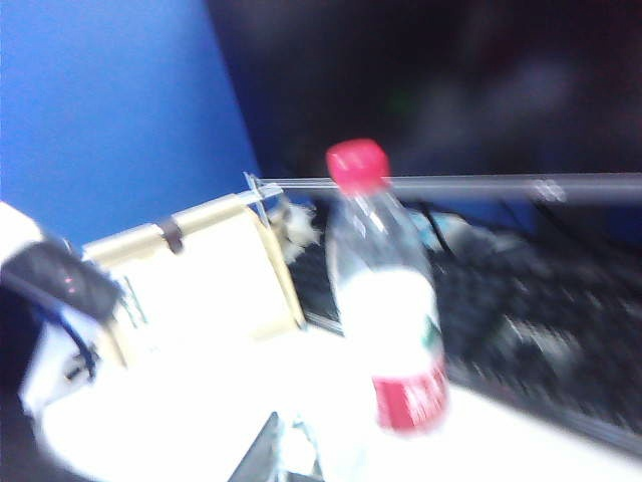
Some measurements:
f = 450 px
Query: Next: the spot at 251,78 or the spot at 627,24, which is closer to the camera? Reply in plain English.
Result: the spot at 627,24
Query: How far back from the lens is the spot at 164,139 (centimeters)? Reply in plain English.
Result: The spot at 164,139 sits about 68.9 centimetres away.
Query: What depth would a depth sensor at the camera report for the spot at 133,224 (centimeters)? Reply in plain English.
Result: It's about 68.2 centimetres away.
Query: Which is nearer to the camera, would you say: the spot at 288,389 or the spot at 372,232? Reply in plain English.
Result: The spot at 372,232 is closer.
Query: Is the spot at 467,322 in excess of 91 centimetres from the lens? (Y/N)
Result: N
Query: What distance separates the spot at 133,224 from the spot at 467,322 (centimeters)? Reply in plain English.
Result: ~51.1 centimetres
